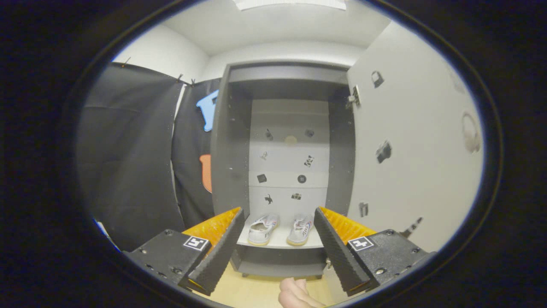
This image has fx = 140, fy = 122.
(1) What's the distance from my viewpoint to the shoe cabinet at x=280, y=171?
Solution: 566 millimetres
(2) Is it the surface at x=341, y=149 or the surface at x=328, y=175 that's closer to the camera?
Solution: the surface at x=341, y=149
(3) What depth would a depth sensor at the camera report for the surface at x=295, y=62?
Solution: 321 millimetres
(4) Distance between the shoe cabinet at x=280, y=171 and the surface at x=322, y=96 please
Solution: 393 millimetres
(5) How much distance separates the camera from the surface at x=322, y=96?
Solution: 476 millimetres
